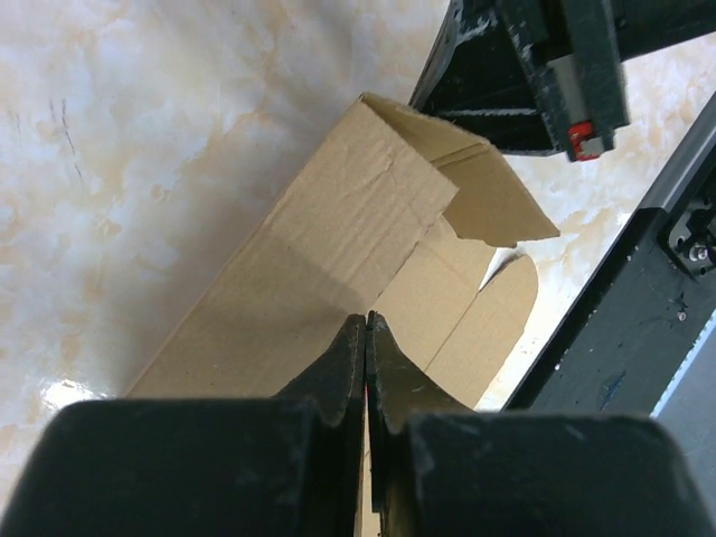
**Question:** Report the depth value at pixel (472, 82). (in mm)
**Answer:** It's 171 millimetres away.

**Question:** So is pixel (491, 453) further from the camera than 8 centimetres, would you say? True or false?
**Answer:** False.

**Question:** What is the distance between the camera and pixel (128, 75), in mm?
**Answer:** 202 millimetres, roughly.

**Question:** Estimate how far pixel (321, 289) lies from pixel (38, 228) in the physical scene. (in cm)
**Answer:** That's roughly 14.5 centimetres.

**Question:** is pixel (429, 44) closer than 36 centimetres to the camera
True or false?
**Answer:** True.

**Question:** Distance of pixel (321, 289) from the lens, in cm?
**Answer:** Looks like 15.2 centimetres.

